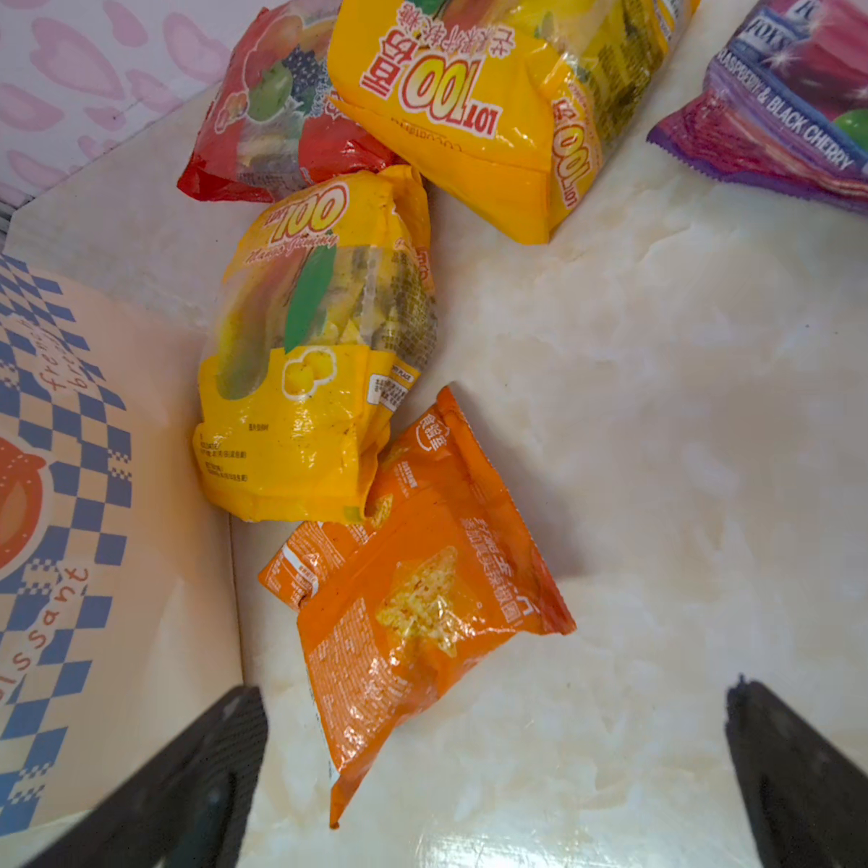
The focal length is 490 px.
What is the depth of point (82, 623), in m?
0.197
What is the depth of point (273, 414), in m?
0.246
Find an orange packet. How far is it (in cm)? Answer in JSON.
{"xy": [411, 592], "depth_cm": 19.2}
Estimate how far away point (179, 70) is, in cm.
47.4
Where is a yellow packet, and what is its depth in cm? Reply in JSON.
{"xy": [325, 333], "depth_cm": 23.5}
